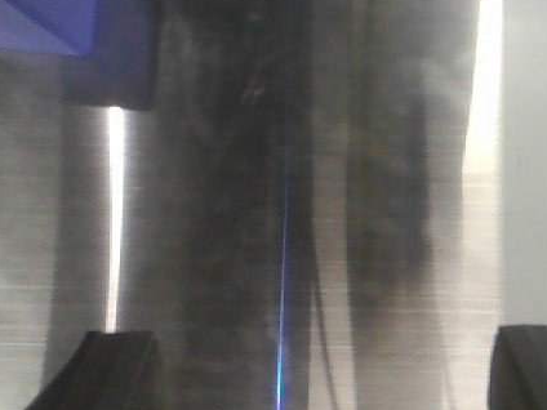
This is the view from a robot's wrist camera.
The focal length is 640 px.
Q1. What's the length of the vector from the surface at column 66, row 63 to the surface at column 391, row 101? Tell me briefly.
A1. roughly 0.130 meters

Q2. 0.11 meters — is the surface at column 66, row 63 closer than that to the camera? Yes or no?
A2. no

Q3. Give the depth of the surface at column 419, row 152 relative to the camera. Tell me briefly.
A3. Somewhere near 0.249 meters.

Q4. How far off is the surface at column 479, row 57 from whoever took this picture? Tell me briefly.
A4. Maybe 0.251 meters.

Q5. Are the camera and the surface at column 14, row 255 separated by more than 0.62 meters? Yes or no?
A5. no

